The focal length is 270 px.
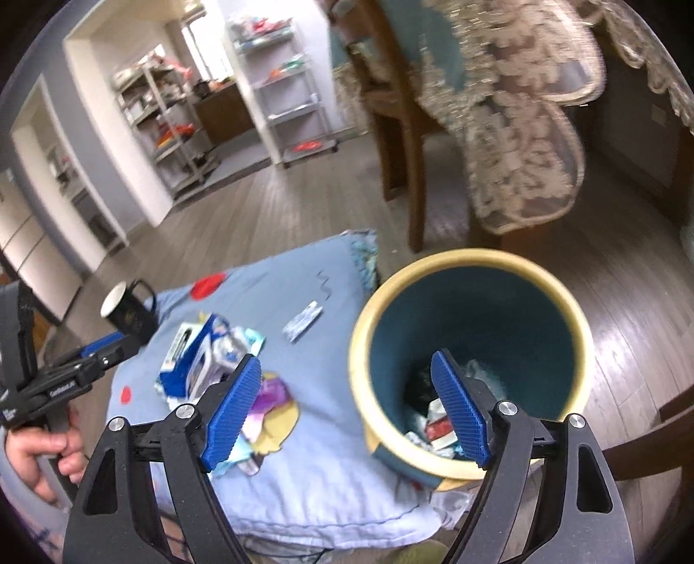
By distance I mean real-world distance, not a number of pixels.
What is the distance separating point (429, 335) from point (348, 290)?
0.146 m

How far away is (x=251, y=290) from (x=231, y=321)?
6.3 centimetres

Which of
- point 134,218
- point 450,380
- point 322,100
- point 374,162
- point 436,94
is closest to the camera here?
point 450,380

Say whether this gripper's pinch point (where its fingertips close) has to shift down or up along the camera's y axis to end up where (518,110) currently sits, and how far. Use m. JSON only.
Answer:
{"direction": "up", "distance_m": 0.198}

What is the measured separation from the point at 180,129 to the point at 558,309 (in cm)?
257.6

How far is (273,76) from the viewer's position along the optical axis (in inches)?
41.96

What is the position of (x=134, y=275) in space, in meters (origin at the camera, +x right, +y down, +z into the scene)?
(-1.329, -0.070, 1.270)

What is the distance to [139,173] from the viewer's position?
152.2 centimetres

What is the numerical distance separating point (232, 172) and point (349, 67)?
5.141 feet

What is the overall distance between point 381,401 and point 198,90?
3867 mm

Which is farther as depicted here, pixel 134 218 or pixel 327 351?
pixel 134 218

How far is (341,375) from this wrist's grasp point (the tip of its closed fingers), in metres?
0.164

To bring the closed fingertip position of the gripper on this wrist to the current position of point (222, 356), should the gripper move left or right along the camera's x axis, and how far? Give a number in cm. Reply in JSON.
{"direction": "left", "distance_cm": 14.2}

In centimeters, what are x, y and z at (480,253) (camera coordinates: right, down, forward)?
(16.4, -4.1, 30.0)

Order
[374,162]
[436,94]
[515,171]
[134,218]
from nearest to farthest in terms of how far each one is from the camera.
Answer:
[515,171] → [436,94] → [374,162] → [134,218]

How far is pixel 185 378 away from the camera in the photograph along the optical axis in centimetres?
31.1

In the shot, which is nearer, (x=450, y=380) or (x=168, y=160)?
(x=450, y=380)

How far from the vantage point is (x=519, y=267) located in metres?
0.272

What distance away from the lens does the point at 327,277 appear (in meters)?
0.383

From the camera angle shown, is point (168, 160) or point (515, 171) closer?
point (515, 171)

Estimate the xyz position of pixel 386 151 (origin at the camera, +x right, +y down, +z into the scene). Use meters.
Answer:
(0.126, -0.443, 0.793)

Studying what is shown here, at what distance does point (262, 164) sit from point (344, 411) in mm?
1871

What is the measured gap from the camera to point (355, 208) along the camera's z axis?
947 millimetres

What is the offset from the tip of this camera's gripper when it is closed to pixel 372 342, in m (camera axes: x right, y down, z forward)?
(0.025, 0.023, 0.151)

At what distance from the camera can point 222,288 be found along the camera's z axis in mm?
448

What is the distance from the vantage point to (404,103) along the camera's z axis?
16.18 inches

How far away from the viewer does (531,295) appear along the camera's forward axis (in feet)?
0.886
